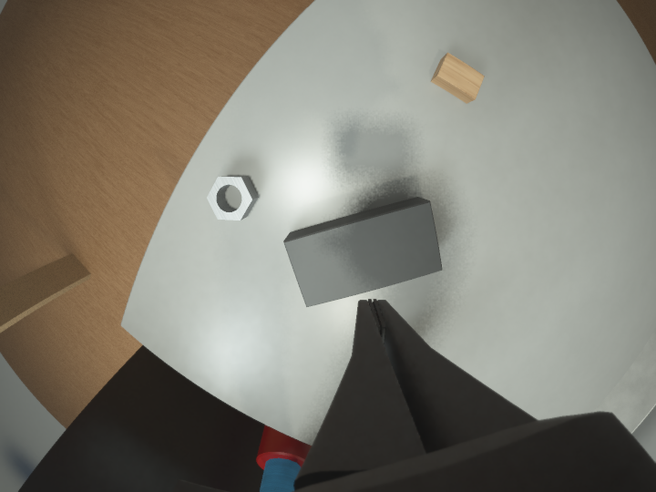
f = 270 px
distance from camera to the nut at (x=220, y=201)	238mm
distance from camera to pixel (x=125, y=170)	1025mm
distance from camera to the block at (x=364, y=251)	220mm
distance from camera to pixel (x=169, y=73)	907mm
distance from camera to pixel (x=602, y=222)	240mm
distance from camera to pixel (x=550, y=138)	219mm
